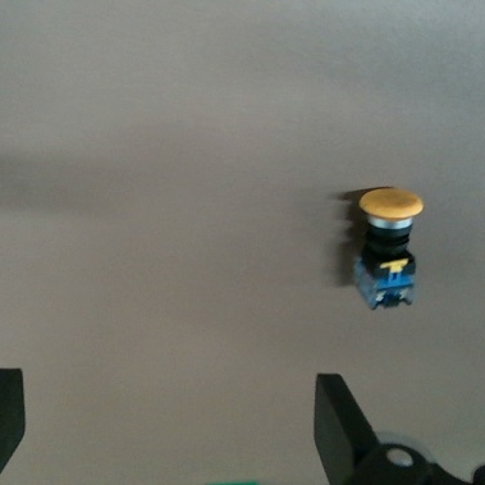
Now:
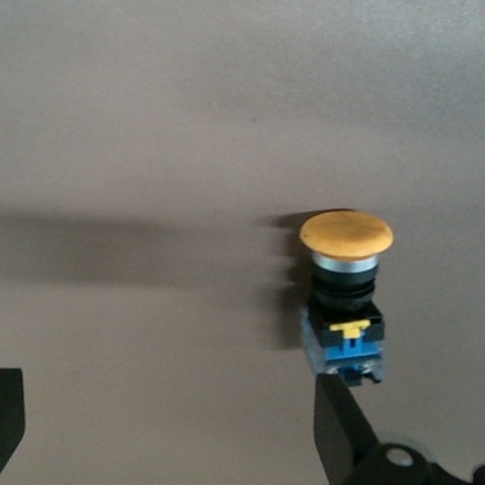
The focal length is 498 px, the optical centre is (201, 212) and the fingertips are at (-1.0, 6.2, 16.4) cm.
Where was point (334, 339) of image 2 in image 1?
[382, 274]
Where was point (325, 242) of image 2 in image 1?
[378, 208]
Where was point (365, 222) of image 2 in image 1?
[403, 195]
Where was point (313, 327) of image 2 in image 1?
[366, 267]
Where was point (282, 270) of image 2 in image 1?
[343, 230]
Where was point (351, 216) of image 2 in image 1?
[393, 192]
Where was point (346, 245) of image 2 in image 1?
[393, 210]
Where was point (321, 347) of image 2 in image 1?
[373, 279]
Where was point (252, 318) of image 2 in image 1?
[319, 263]
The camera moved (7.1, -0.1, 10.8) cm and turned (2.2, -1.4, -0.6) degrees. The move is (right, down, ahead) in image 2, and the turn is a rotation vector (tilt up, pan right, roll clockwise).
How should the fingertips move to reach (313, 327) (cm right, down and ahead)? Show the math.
Match in image 1: (366, 267)
Lens distortion: small
With the camera's turn undone = (366, 267) rotated by (-2.2, 1.4, 0.6) degrees = (380, 289)
Disparity in x = 380 - 313 = 67 px
Pixels from centre = 380 - 201 = 179 px
Depth = (focal length × move right - pixels from centre × move ahead) / disparity = (498 × 7.1 - 179 × 10.8) / 67 = (3535.8 - 1933.2) / 67 = 1602.6 / 67 = 23.9 cm
Right of the camera = (x - centre x) × depth / focal length = (313 - 201) × 23.9 / 498 = 5.4 cm
Down from the camera = (y - centre y) × depth / focal length = (327 - 212) × 23.9 / 498 = 5.5 cm
From the fingertips = (right, down, depth) - fingertips = (5.4, 5.5, 23.9) - (-1.0, 6.2, 16.4) = (6.4, -0.7, 7.5) cm
Would closing now pinch that exact spot? no
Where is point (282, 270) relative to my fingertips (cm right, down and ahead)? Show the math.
Match in image 1: (343, 230)
Lens distortion: small
With the camera's turn undone = (343, 230) rotated by (-2.2, 1.4, 0.6) degrees = (356, 251)
Disparity in x = 356 - 282 = 74 px
Pixels from centre = 356 - 201 = 155 px
Depth = (focal length × move right - pixels from centre × move ahead) / disparity = (498 × 7.1 - 155 × 10.8) / 74 = (3535.8 - 1674) / 74 = 1861.8 / 74 = 25.2 cm
Right of the camera = (x - centre x) × depth / focal length = (282 - 201) × 25.2 / 498 = 4.1 cm
Down from the camera = (y - centre y) × depth / focal length = (270 - 212) × 25.2 / 498 = 2.9 cm
From the fingertips = (right, down, depth) - fingertips = (4.1, 2.9, 25.2) - (-1.0, 6.2, 16.4) = (5.1, -3.3, 8.8) cm
Would closing now pinch that exact spot? no
